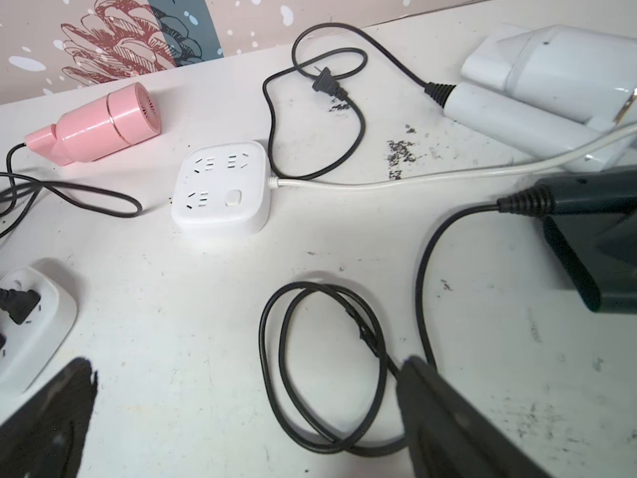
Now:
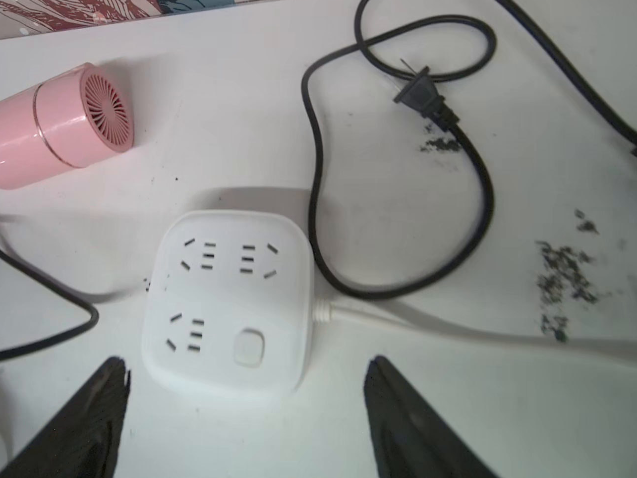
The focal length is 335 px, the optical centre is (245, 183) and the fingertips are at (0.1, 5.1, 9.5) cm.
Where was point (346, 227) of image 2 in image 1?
[288, 152]
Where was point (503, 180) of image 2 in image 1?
[370, 117]
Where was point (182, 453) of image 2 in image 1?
[195, 275]
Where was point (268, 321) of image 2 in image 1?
[244, 185]
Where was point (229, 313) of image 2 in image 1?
[222, 186]
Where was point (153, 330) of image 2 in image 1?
[178, 202]
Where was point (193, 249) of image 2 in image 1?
[201, 163]
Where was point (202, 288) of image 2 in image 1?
[206, 178]
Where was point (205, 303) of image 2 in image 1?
[208, 184]
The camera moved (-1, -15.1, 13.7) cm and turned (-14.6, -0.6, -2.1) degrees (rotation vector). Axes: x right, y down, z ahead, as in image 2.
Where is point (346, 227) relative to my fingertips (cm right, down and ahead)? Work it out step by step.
Same point in image 1: (288, 152)
Lens distortion: small
With the camera's turn undone = (288, 152) rotated by (14.6, 0.6, 2.1) degrees = (297, 64)
Disparity in y = 64 - 227 = -163 px
Pixels from centre = 64 - 183 = -119 px
Depth = (focal length * move down - pixels from centre * move ahead) / disparity = (335 * (-15.1) - (-119) * 13.7) / (-163) = (-5058.5 - (-1630.3)) / (-163) = -3428.2 / (-163) = 21.0 cm
Right of the camera ≈ 6.3 cm
Down from the camera ≈ 2.6 cm
Offset = (right, down, depth) - fingertips = (6.3, 2.6, 21.0) - (0.1, 5.1, 9.5) = (6.2, -2.5, 11.5) cm
Between the fingers? no
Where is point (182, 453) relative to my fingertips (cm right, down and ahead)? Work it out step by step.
Same point in image 1: (195, 275)
Lens distortion: small
With the camera's turn undone = (195, 275) rotated by (14.6, 0.6, 2.1) degrees = (199, 186)
Disparity in y = 186 - 453 = -267 px
Pixels from centre = 186 - 183 = 3 px
Depth = (focal length * move down - pixels from centre * move ahead) / disparity = (335 * (-15.1) - 3 * 13.7) / (-267) = (-5058.5 - 41.1) / (-267) = -5099.6 / (-267) = 19.1 cm
Right of the camera ≈ -3.6 cm
Down from the camera ≈ 14.4 cm
Offset = (right, down, depth) - fingertips = (-3.6, 14.4, 19.1) - (0.1, 5.1, 9.5) = (-3.7, 9.3, 9.6) cm
Between the fingers? no
